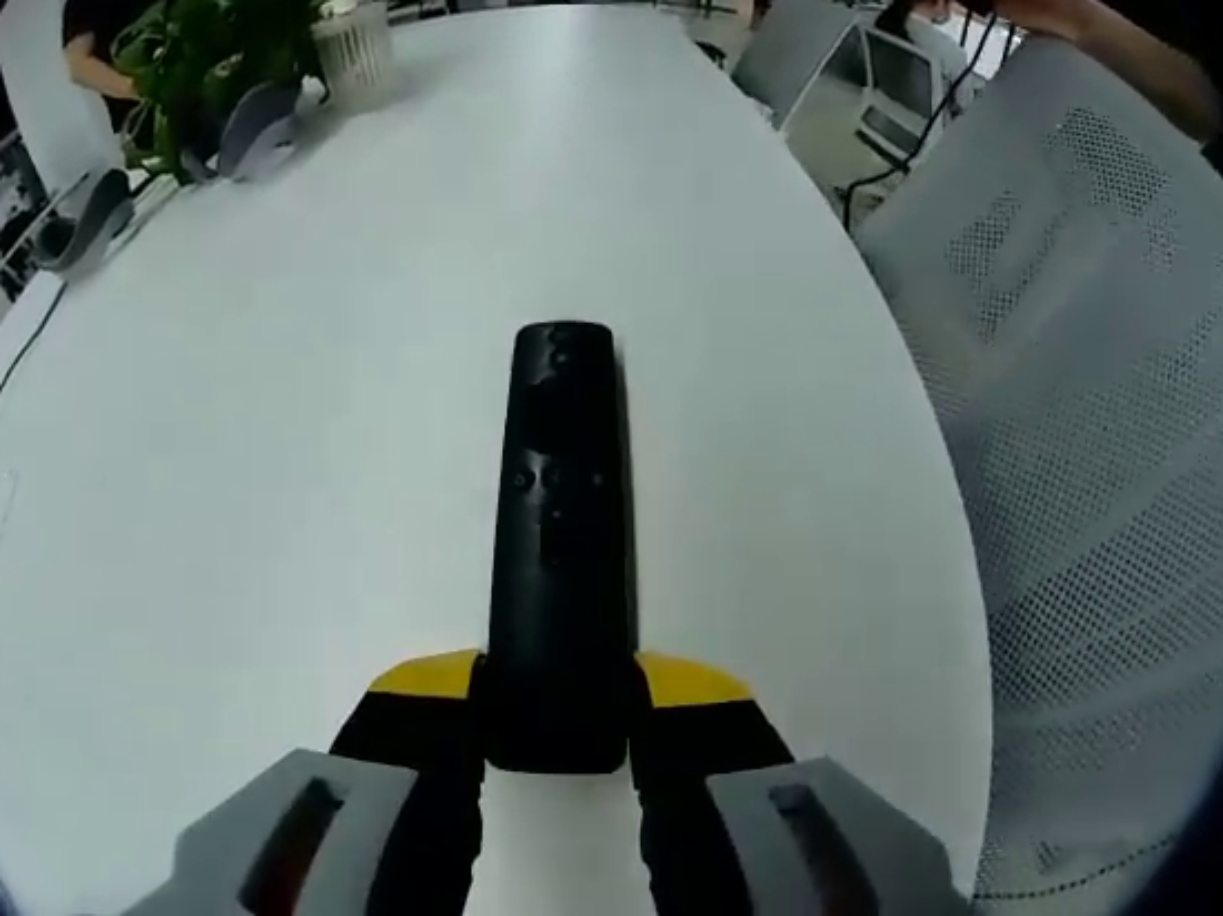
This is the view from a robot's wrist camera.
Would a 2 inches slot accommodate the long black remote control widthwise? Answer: Yes
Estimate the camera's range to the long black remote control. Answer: Roughly 4.4 inches
